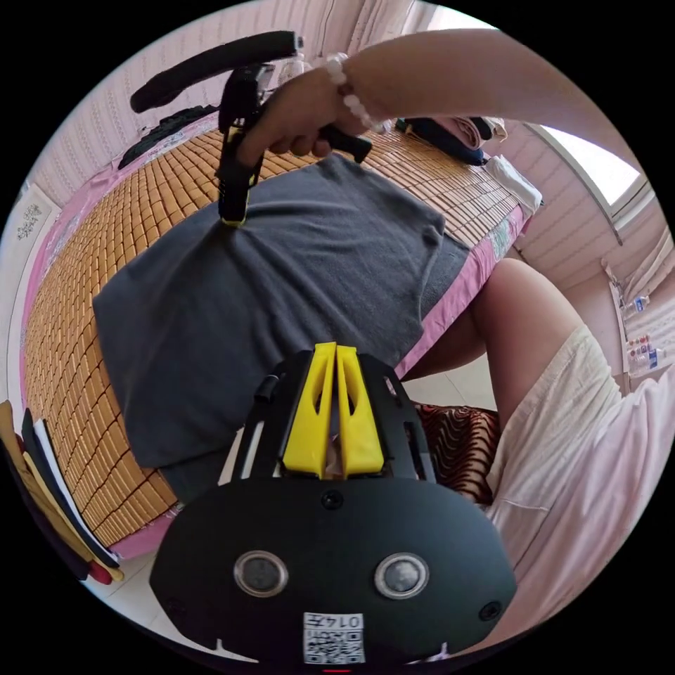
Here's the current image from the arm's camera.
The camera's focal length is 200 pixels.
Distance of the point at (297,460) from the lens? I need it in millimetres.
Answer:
Depth: 61 millimetres.
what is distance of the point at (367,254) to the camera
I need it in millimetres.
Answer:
The camera is 248 millimetres from the point at (367,254).
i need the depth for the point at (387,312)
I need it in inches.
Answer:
That's 9.1 inches.
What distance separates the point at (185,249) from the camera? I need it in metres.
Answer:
Roughly 0.213 metres.
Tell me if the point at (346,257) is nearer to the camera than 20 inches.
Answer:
Yes.
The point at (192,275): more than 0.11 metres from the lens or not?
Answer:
Yes.
